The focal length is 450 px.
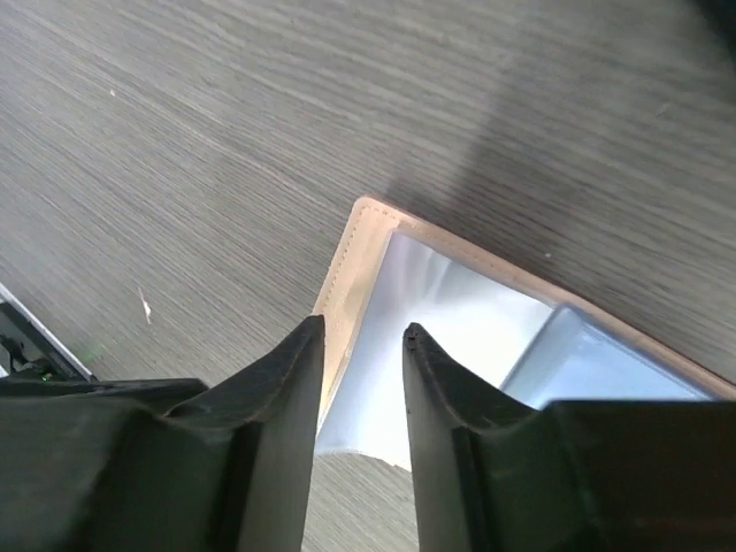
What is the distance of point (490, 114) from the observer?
0.147 meters

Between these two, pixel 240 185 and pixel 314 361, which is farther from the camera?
pixel 240 185

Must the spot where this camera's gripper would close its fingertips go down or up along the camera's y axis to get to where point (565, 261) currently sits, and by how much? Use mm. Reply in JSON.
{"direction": "up", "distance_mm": 23}

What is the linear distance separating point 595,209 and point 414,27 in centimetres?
8.5

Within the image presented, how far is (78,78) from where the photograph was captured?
25.5cm

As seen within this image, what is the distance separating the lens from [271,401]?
8.0 centimetres

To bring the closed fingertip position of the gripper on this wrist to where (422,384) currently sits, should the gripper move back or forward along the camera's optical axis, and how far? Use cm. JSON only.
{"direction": "back", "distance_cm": 5.8}

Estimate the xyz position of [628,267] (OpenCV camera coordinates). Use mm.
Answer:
(80, -3, 138)

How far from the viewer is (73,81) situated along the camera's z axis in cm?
25.9

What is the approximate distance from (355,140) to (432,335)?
0.080 metres

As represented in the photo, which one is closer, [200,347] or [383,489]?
[383,489]

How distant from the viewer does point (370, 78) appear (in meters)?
0.165

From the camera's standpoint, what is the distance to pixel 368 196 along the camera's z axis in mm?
177

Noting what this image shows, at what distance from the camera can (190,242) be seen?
9.51 inches

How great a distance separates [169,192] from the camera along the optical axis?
0.240 metres

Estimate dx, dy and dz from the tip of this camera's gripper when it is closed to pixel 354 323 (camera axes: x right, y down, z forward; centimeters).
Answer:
(-0.3, 0.1, 2.5)

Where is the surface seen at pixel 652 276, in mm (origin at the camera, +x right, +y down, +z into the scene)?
(86, 0, 135)

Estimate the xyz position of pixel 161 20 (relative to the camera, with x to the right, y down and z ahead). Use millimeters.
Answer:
(-98, -121, 210)

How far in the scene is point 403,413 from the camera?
187mm

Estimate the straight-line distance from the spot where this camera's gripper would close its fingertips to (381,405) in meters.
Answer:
0.051

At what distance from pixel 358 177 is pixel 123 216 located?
168 mm

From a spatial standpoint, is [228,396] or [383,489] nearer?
[228,396]

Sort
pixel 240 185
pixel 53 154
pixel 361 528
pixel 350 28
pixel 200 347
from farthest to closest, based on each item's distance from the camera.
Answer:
pixel 53 154 > pixel 200 347 > pixel 361 528 > pixel 240 185 > pixel 350 28

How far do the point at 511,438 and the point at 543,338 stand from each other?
0.115 metres

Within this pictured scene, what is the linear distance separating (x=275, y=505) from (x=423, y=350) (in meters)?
0.054

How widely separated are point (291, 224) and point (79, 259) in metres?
0.196

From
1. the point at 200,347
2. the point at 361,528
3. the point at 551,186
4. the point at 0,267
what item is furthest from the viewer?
the point at 0,267
